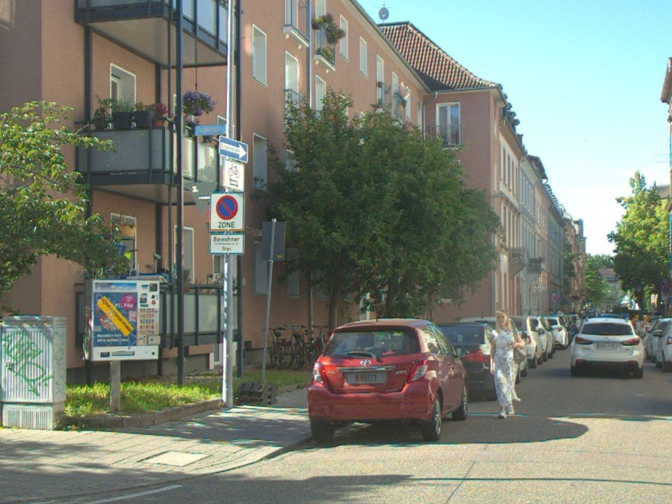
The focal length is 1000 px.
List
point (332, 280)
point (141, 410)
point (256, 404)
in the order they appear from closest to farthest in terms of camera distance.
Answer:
point (141, 410) < point (256, 404) < point (332, 280)

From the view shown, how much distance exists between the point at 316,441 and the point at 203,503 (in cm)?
459

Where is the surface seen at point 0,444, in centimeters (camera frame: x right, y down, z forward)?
(-398, 219, 1192)

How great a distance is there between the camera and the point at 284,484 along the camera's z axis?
9433 millimetres

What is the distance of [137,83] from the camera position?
20.7m

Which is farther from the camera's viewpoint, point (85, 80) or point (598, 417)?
point (85, 80)

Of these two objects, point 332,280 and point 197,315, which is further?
point 332,280

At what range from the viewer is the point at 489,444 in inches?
468

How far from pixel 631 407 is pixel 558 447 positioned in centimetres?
551

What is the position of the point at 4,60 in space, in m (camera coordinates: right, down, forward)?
(-5.72, -3.14, 17.51)

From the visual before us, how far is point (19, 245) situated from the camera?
1439 centimetres

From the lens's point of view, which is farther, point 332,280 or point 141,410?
point 332,280

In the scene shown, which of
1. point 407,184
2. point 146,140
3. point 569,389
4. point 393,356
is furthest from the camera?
point 407,184

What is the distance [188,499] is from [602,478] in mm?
3823

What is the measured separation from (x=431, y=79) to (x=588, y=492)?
45653mm

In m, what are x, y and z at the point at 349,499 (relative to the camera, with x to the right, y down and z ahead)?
(0.12, 2.04, 8.55)

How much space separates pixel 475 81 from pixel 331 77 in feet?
60.9

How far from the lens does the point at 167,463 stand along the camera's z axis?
429 inches

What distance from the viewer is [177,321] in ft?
59.0

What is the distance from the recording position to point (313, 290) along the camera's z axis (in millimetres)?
32181

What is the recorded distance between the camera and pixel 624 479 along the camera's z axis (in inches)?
361

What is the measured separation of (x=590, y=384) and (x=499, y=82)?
36762mm

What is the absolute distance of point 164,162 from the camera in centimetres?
1794
